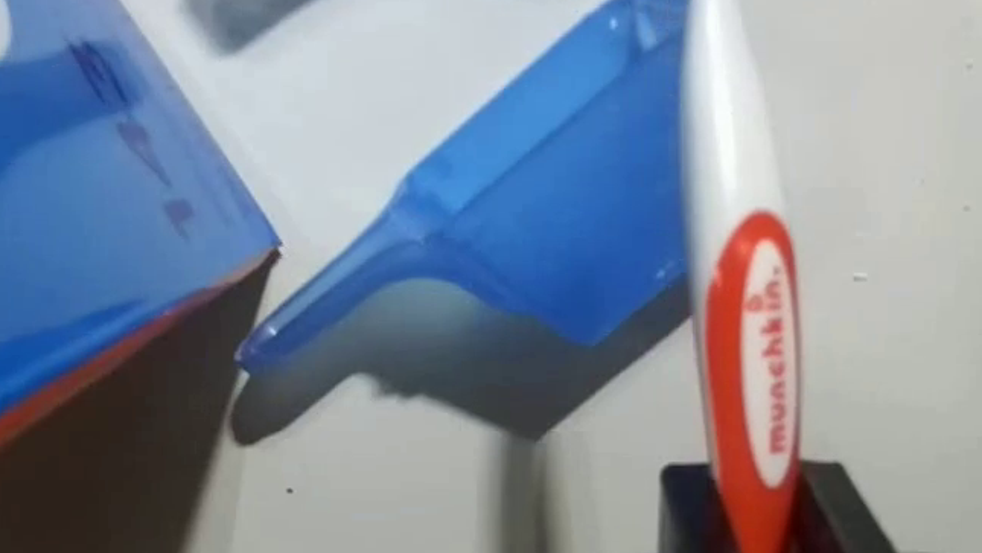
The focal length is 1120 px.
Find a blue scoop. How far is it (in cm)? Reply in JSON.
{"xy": [529, 217], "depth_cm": 22.7}
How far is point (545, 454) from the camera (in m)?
0.296
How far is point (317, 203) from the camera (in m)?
0.277
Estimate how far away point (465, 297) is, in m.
0.285
